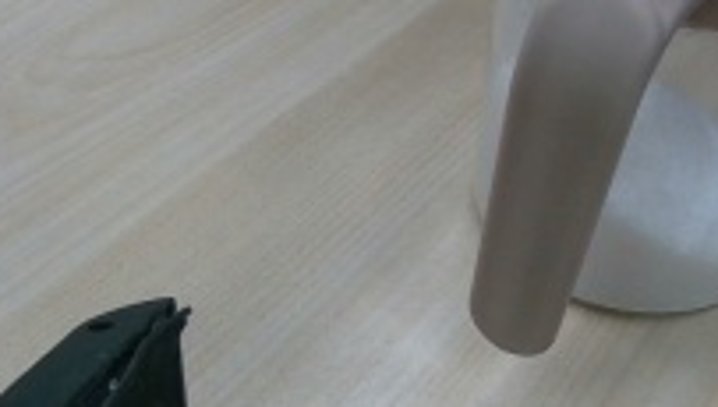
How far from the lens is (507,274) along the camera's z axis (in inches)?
5.02

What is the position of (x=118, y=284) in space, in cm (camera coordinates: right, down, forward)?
(-5.6, 1.9, 18.4)

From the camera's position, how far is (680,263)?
6.33 inches

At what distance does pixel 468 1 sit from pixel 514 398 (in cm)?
15.1

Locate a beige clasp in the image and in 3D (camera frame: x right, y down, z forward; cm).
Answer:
(553, 157), at (2.8, -0.7, 11.0)

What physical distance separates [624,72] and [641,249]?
0.068 metres

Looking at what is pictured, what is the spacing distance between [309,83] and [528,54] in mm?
134

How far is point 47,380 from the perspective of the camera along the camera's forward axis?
0.249 feet

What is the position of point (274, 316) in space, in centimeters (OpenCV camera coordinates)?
(-1.9, 2.6, 17.6)

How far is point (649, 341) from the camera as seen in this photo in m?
0.169

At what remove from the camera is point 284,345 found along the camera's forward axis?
17.1 centimetres

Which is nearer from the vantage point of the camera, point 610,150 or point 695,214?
point 610,150

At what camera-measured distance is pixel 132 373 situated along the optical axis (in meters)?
0.080

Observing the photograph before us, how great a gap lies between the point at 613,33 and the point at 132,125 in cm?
15.4

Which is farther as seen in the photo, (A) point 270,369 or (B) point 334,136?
(B) point 334,136

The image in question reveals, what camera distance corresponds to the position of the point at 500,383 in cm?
16.3

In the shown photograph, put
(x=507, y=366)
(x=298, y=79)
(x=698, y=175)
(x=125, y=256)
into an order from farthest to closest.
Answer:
(x=298, y=79) → (x=125, y=256) → (x=507, y=366) → (x=698, y=175)

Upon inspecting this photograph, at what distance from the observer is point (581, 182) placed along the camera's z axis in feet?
0.364

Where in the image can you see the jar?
[709,157]
